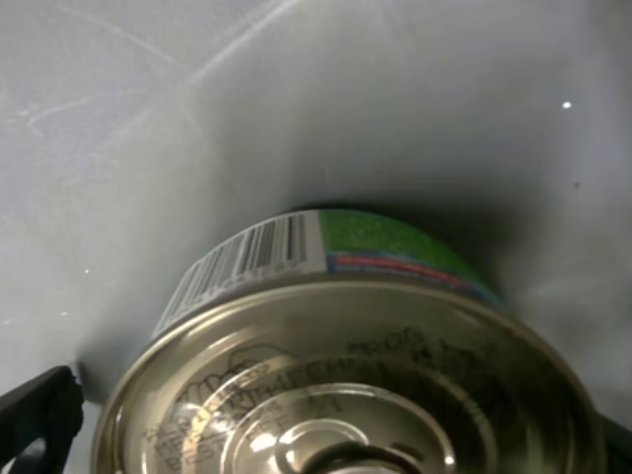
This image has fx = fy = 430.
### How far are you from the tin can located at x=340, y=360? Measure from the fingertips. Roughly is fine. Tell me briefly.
The tin can located at x=340, y=360 lies roughly 4 centimeters from the fingertips.

